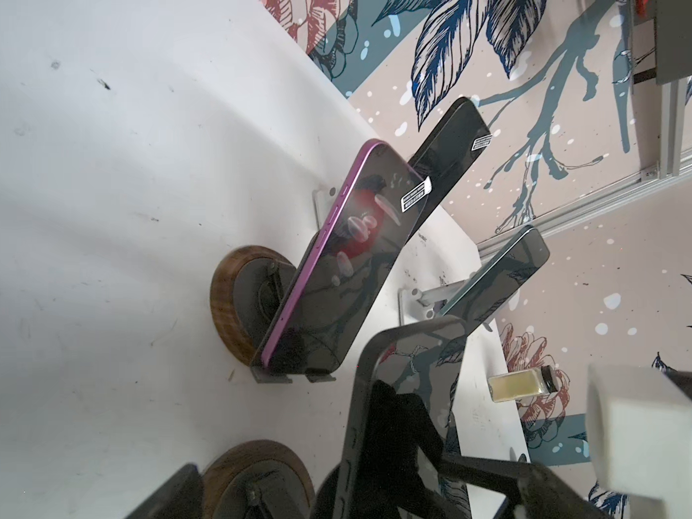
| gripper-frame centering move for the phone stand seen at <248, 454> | 7 centimetres left and 9 centimetres down |
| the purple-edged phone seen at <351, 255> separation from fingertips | 13 centimetres |
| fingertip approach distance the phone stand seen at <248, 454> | 8 centimetres |
